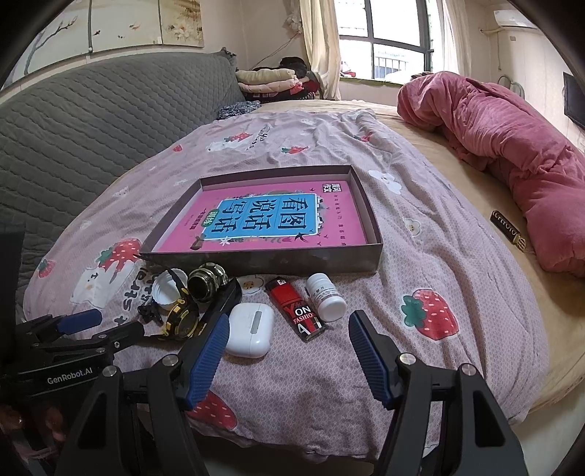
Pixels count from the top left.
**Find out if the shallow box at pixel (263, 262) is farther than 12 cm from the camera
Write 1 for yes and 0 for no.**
1

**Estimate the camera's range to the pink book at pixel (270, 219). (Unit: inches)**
It's about 12.6 in away.

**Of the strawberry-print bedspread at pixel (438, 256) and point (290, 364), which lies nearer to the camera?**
The nearer one is point (290, 364).

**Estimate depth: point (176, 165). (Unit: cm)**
Its depth is about 57.2 cm.

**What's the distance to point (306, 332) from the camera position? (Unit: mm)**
Point (306, 332) sits about 193 mm away.

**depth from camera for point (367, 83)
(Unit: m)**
It's 2.083 m away.

